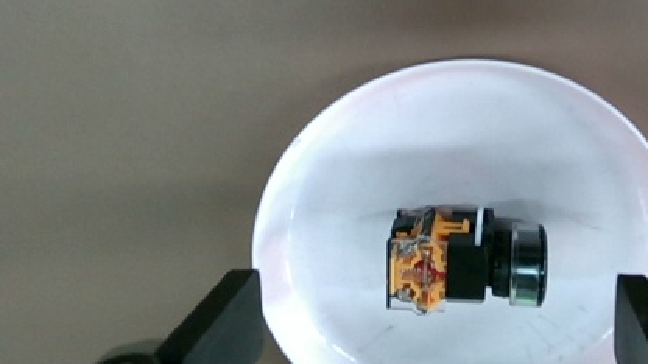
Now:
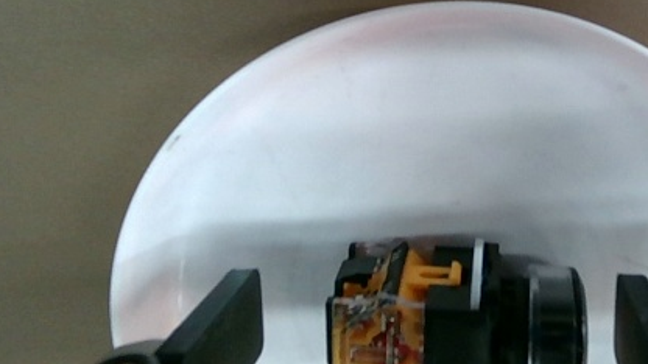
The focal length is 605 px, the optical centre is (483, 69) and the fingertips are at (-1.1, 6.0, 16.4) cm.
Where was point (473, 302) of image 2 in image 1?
[477, 242]
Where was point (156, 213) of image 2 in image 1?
[280, 188]
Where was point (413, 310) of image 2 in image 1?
[440, 246]
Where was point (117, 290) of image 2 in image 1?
[257, 234]
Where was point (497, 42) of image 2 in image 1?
[492, 82]
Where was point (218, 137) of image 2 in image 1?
[316, 142]
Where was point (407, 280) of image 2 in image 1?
[435, 230]
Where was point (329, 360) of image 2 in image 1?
[388, 277]
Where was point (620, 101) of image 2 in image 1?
[571, 117]
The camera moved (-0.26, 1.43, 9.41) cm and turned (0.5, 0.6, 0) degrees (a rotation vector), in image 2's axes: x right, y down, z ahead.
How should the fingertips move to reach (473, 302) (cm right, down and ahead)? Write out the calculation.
Same point in image 1: (477, 242)
Lens distortion: small
Without the rotation = (477, 242) rotated by (-0.5, -0.6, 0) degrees = (471, 248)
Parallax in y = 248 - 302 = -54 px
Pixels from centre = 248 - 69 = 179 px
Depth = (focal length * move down - pixels from centre * move ahead) / parallax = (605 * 1.43 - 179 * 9.41) / (-54) = (865.15 - 1684.39) / (-54) = -819.24 / (-54) = 15.2 cm
Right of the camera = (x - centre x) * depth / focal length = (473 - 483) * 15.2 / 605 = -0.3 cm
Down from the camera = (y - centre y) * depth / focal length = (302 - 69) * 15.2 / 605 = 5.9 cm
Offset = (right, down, depth) - fingertips = (-0.3, 5.9, 15.2) - (-1.1, 6.0, 16.4) = (0.8, -0.1, -1.2) cm
Would the fingertips close on that exact spot? yes
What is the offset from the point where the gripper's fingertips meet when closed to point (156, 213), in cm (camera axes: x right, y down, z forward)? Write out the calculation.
Same point in image 1: (280, 188)
Lens distortion: small
Without the rotation = (280, 188) rotated by (-0.5, -0.6, 0) degrees = (273, 194)
Parallax in x = 273 - 156 = 117 px
Pixels from centre = 273 - 483 = -210 px
Depth = (focal length * move right - pixels from centre * move ahead) / parallax = (605 * (-0.26) - (-210) * 9.41) / 117 = (-157.3 - (-1976.1)) / 117 = 1818.8 / 117 = 15.5 cm
Right of the camera = (x - centre x) * depth / focal length = (156 - 483) * 15.5 / 605 = -8.4 cm
Down from the camera = (y - centre y) * depth / focal length = (213 - 69) * 15.5 / 605 = 3.7 cm
Offset = (right, down, depth) - fingertips = (-8.4, 3.7, 15.5) - (-1.1, 6.0, 16.4) = (-7.3, -2.3, -0.9) cm
Would the fingertips close on that exact spot? no
